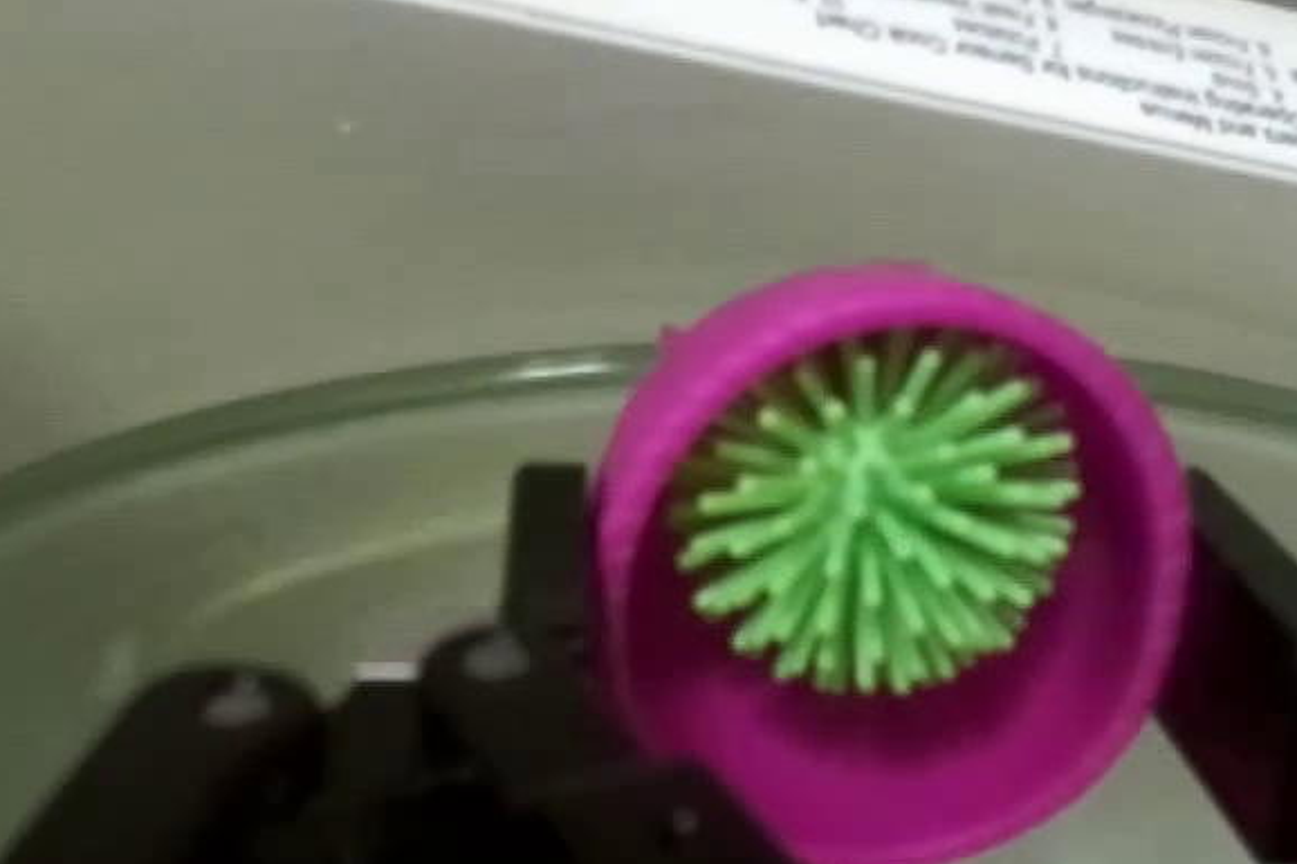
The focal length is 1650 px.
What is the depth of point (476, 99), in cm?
20.2
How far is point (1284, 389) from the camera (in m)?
0.238
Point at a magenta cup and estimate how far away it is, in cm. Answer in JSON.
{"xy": [889, 779], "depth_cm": 17.3}
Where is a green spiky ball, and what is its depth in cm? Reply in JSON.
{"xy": [869, 510], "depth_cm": 16.3}
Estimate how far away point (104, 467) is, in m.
0.238
